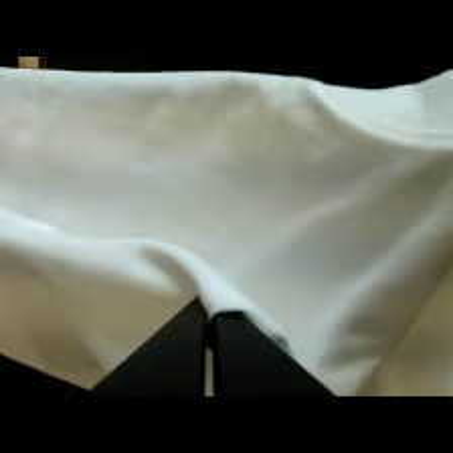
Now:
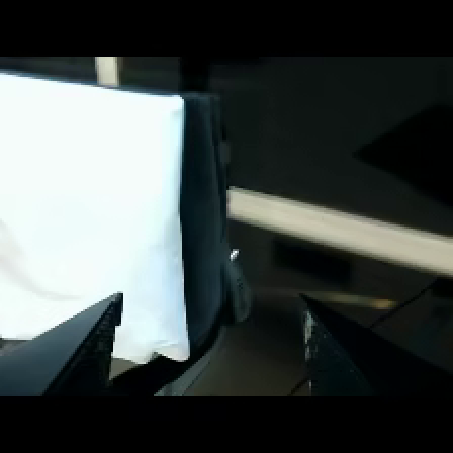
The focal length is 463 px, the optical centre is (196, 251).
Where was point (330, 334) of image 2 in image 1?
on the gripper
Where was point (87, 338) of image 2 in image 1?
on the gripper
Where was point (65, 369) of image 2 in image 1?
on the gripper
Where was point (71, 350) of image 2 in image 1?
on the gripper
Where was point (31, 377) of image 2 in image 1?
on the gripper
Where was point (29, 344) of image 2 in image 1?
on the gripper
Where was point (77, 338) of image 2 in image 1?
on the gripper
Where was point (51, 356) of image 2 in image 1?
on the gripper
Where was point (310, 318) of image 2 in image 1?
on the gripper
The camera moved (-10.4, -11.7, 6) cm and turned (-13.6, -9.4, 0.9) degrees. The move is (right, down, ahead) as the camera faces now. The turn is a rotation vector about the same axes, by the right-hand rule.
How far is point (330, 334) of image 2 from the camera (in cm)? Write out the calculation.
Match in image 1: it moves with the camera, so can't triangulate
Estimated depth ~ 13.8 cm
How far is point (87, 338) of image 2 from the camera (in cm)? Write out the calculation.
Match in image 1: it moves with the camera, so can't triangulate
Estimated depth ~ 13.7 cm
